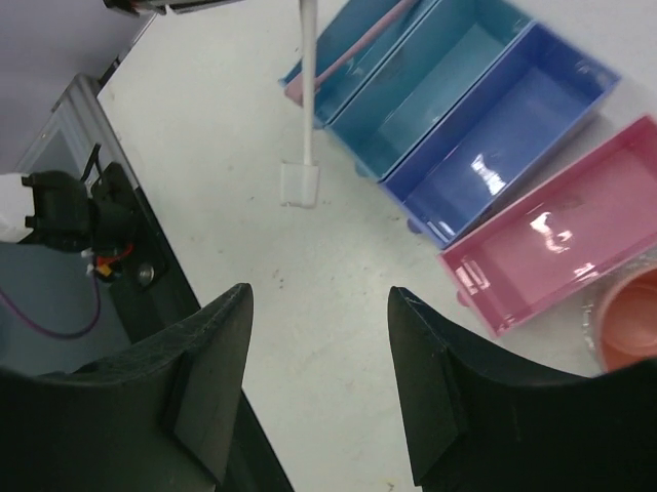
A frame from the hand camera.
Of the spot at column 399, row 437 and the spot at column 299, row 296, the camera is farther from the spot at column 299, row 296.
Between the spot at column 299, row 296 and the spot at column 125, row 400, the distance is 0.40 m.
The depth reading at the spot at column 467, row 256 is 0.37 m.
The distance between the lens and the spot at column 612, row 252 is 0.32 m.
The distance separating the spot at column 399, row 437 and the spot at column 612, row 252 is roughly 0.25 m.
